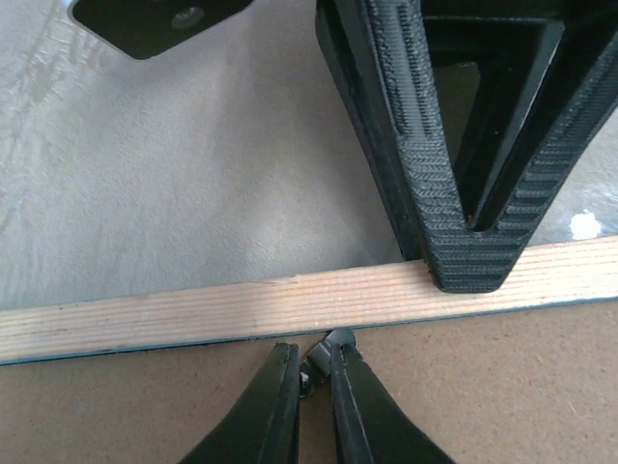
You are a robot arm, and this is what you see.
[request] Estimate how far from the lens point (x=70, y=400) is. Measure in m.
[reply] ~0.114 m.
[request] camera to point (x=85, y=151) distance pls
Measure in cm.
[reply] ~14.3 cm.
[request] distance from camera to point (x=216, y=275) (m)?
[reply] ~0.121 m.
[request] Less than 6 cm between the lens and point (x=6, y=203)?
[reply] No.
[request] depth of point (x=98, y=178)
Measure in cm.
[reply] ~13.9 cm.
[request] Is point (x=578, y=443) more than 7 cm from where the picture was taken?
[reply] Yes.
